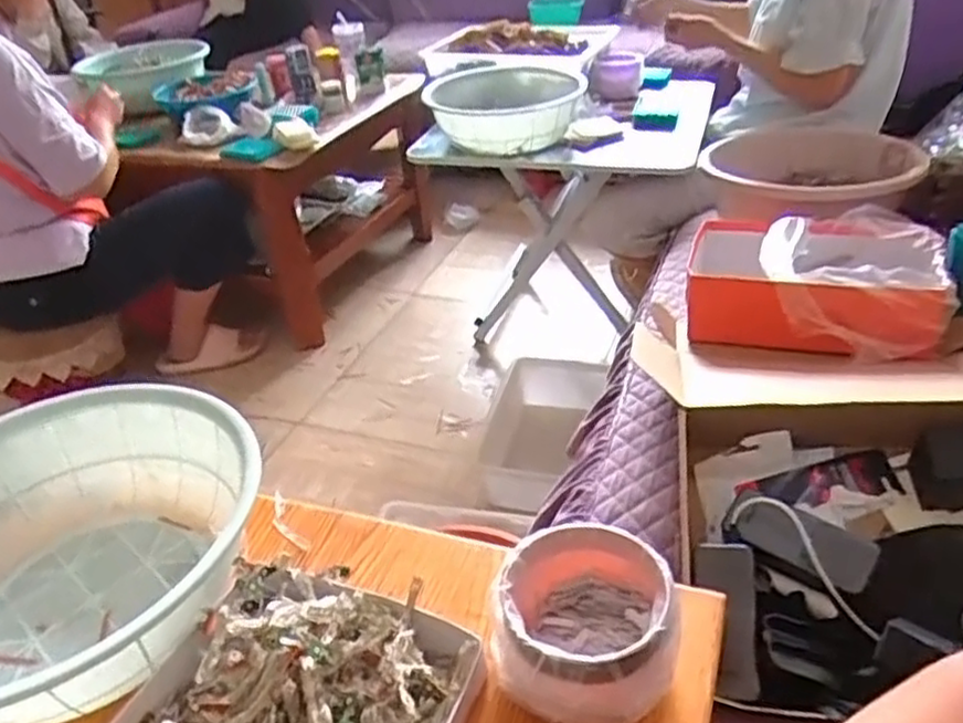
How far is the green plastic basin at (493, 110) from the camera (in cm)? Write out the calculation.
Opposite edges: (420, 96), (583, 96)
Real span: about 33.0 cm
Span in pixels = 583 - 420 = 163 px
Focal length: about 760 px
Depth = focal length * real span / span in pixels = 760 * 33.0 / 163 = 153.9 cm
